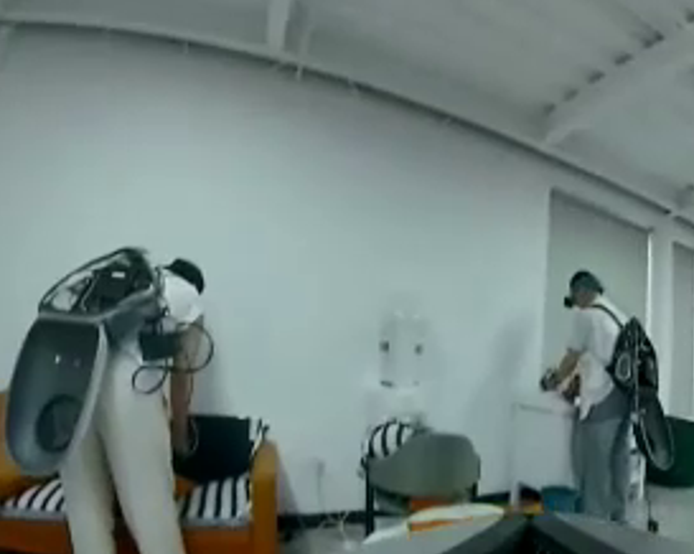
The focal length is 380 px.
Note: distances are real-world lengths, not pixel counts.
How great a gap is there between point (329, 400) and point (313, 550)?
806mm

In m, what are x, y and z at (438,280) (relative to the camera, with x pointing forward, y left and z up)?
(2.384, -0.557, -0.017)

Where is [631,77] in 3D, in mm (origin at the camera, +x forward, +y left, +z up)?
(1642, -1444, 1205)

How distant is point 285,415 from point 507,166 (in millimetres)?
2195

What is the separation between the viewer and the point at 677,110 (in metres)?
1.847

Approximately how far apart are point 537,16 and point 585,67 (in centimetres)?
48.7

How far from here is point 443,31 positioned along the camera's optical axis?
203.7 cm

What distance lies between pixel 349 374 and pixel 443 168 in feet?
4.727

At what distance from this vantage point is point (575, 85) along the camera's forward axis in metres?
2.066

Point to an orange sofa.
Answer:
[8, 484]

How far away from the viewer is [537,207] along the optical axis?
8.535 ft

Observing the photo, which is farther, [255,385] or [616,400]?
[255,385]

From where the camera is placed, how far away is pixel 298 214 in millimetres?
2309

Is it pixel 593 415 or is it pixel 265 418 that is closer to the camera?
pixel 593 415

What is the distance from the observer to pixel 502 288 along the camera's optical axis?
245.5 centimetres

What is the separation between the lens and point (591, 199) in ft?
8.937

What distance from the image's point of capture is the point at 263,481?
1508 millimetres
